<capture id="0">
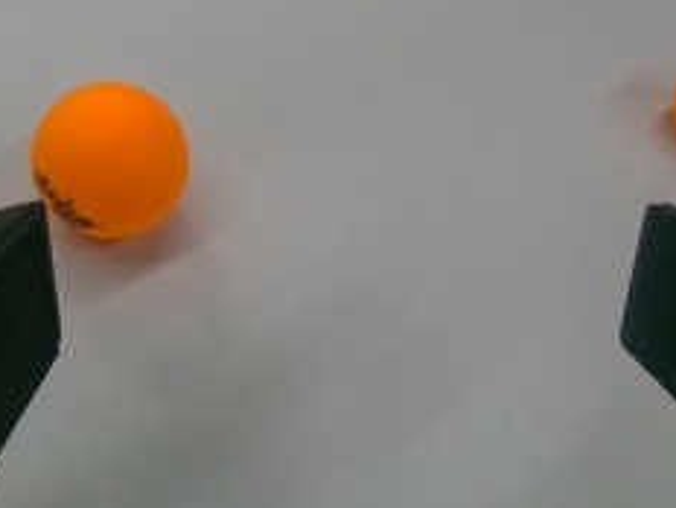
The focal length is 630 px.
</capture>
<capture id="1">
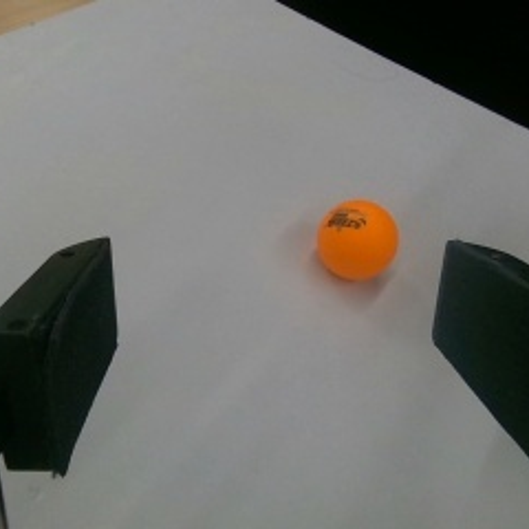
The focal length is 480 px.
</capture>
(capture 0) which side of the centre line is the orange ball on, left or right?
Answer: Left.
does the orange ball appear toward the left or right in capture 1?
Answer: Right.
